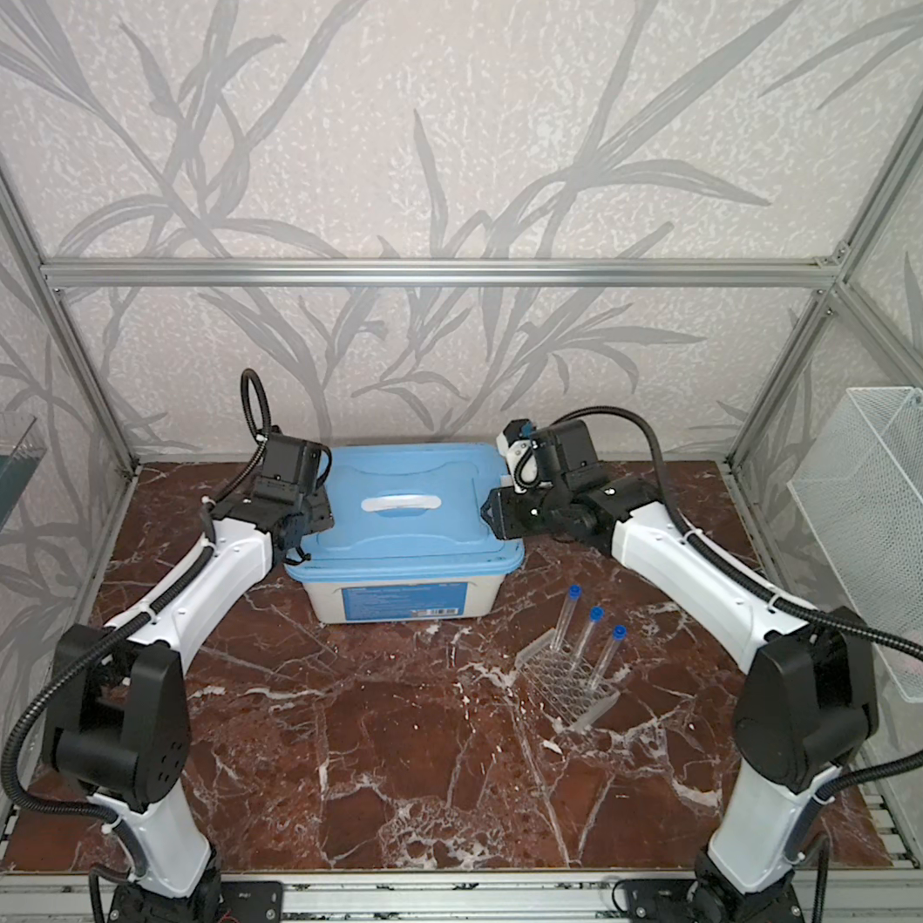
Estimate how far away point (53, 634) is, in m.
1.041
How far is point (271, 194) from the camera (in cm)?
89.8
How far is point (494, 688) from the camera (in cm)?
94.1
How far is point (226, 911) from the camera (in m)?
0.750
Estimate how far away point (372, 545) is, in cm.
88.8
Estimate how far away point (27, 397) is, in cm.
97.7
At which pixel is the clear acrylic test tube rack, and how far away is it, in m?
(573, 695), 0.907 m
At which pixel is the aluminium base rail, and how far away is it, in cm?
(12, 919), 76.6 cm
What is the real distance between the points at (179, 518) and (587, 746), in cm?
77.6
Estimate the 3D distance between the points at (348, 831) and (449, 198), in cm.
86.6
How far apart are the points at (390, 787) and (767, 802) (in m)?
0.458
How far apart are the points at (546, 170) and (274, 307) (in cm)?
45.2
